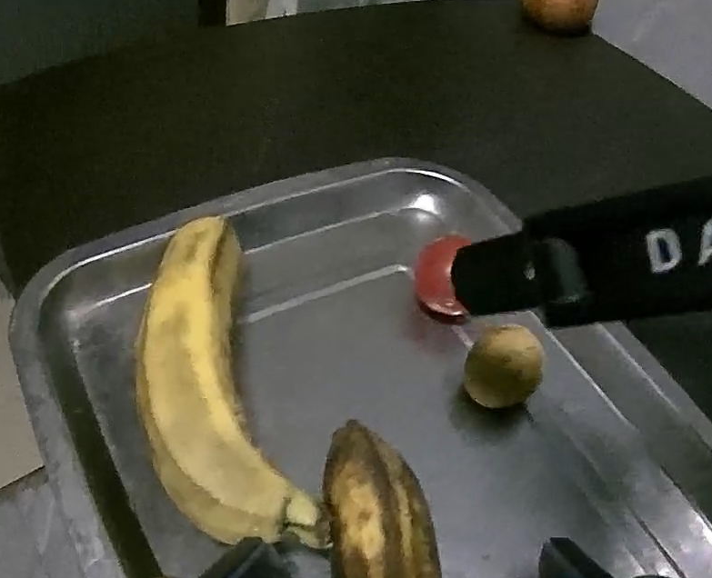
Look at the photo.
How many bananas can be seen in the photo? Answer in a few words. Two bananas
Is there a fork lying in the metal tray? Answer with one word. No
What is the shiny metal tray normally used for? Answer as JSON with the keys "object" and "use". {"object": "metal tray", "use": "holding, carrying or serving food and other items"}
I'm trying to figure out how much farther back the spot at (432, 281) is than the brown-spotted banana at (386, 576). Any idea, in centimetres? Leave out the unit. 9.3
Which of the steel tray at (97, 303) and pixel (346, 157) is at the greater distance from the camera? pixel (346, 157)
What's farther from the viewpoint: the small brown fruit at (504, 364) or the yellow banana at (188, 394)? small brown fruit
